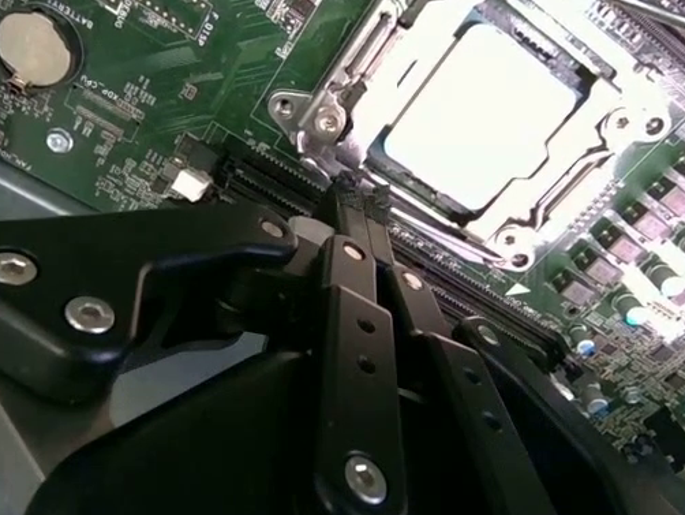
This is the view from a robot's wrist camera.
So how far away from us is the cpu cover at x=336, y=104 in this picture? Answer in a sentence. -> The depth of the cpu cover at x=336, y=104 is 152 millimetres.
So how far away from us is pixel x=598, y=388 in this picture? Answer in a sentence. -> The depth of pixel x=598, y=388 is 217 millimetres.
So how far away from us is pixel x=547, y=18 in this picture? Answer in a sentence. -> The depth of pixel x=547, y=18 is 145 millimetres.
